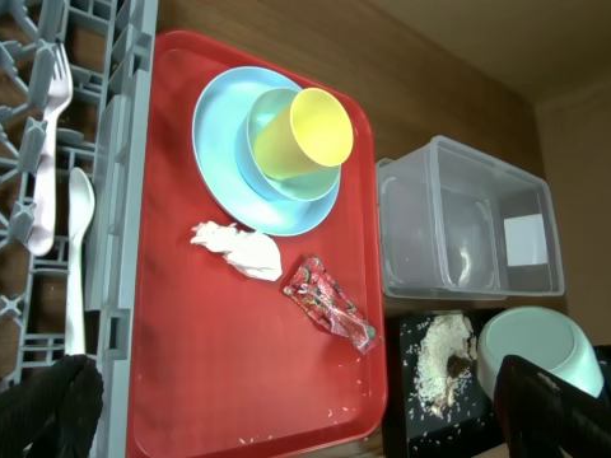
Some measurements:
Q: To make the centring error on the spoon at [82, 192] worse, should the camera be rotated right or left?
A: Right
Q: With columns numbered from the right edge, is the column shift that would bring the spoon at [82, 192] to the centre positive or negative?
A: Negative
